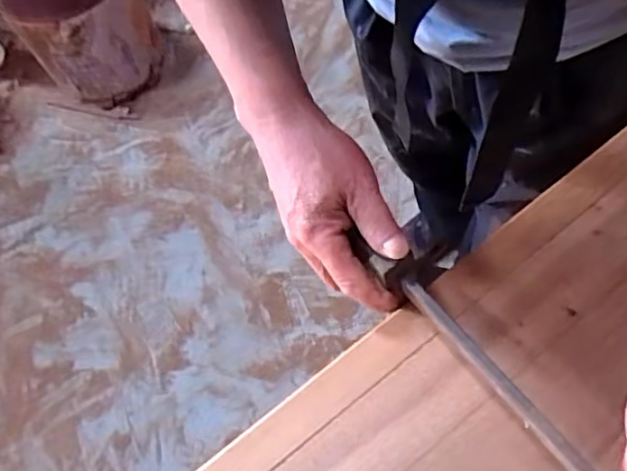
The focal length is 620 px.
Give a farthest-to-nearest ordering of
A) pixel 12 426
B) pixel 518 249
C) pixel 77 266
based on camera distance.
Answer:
1. pixel 77 266
2. pixel 12 426
3. pixel 518 249

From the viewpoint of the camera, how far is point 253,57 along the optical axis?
0.404m

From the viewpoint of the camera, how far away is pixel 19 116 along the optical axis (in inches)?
62.37

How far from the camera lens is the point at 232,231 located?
4.498ft

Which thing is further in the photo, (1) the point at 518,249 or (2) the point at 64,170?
(2) the point at 64,170

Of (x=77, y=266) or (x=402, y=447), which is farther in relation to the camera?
(x=77, y=266)

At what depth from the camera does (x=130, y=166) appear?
4.863 ft

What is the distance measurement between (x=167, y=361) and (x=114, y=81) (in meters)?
0.650

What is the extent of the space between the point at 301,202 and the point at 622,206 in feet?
0.797

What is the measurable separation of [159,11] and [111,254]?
62.9cm

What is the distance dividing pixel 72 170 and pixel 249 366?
2.053ft

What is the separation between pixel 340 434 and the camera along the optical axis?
1.337ft

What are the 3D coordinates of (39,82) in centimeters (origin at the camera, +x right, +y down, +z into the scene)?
(-62.5, -34.7, 161.0)

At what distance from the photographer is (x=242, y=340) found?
1249 mm

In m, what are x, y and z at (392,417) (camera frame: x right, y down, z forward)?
(0.054, 0.123, 0.404)

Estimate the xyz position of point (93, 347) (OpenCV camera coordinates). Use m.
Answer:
(-0.428, 0.230, 1.300)

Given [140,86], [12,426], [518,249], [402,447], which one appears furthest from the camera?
[140,86]

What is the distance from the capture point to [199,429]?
1181mm

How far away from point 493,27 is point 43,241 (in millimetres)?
1219

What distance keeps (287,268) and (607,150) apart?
89.3cm

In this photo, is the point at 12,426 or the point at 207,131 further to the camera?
the point at 207,131

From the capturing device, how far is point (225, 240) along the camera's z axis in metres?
1.365

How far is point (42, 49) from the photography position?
144.8 cm
